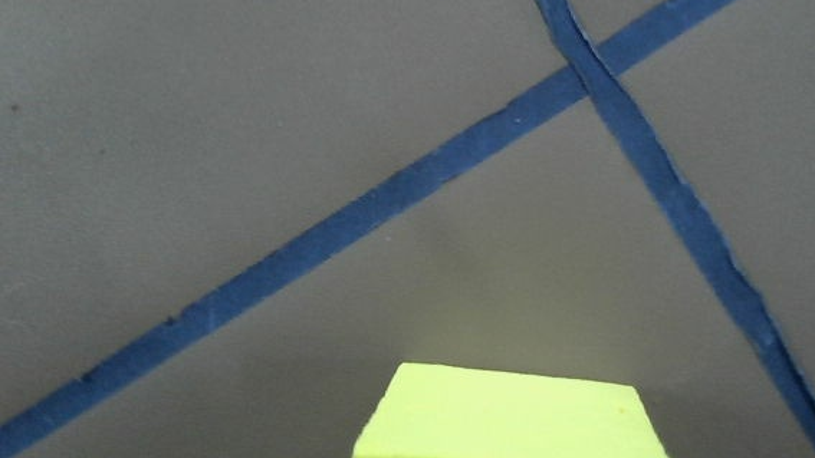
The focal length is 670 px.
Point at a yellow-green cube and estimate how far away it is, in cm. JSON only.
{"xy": [454, 437], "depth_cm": 13.6}
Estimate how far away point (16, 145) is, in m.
0.189
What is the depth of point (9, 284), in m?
0.188
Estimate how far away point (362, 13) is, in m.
0.185
